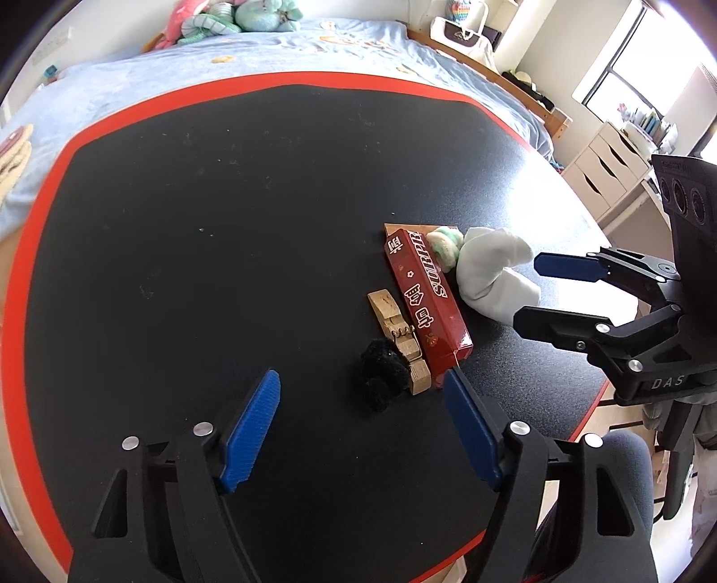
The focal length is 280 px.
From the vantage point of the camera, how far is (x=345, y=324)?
142 mm

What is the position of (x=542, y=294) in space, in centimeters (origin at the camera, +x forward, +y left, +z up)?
(19.5, -15.1, 0.8)

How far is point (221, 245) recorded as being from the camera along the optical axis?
14.3 cm

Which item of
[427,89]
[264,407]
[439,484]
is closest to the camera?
[264,407]

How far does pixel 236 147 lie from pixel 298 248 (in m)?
0.119

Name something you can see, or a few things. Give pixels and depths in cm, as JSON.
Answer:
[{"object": "red box", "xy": [426, 295], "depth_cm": 14.6}]

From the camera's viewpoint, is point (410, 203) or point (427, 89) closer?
point (410, 203)

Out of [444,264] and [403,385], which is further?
[444,264]

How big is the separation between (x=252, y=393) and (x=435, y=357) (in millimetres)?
91

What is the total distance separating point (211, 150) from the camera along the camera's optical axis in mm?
176

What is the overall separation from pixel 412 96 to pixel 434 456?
1.434 ft

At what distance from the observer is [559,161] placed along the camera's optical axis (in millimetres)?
1484

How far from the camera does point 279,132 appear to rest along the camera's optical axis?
0.203 meters

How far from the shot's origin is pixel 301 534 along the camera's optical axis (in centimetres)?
9.1

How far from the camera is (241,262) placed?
14.2 cm

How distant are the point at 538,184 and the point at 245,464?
0.417 metres

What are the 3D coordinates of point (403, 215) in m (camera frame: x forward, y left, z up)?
(0.189, -0.030, 0.063)

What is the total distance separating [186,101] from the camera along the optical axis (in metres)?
0.206
